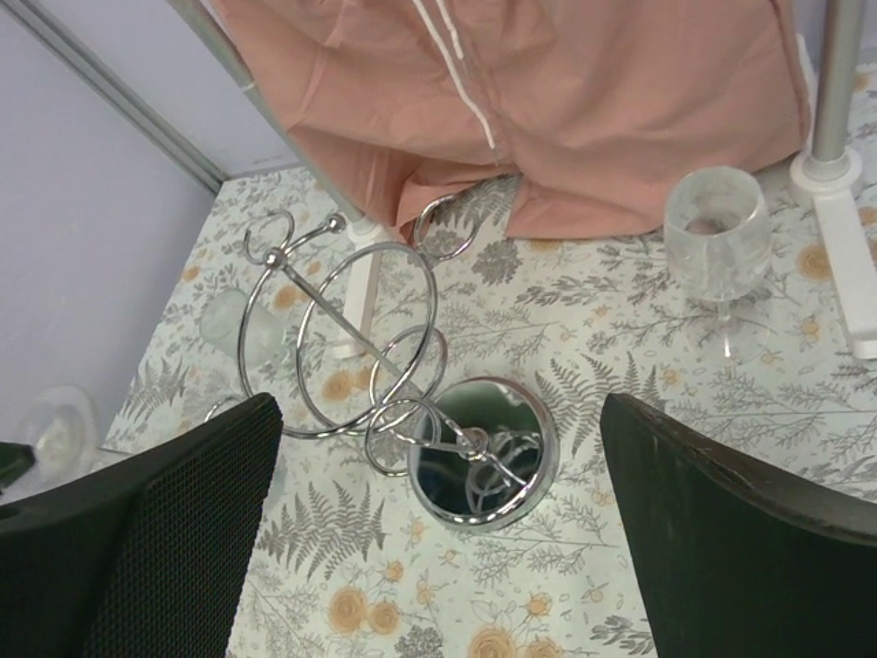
Measure how far the white drawstring at pixel (x=432, y=30) is from the gripper's fingertips. Report lengths in inches.
Answer:
15.5 in.
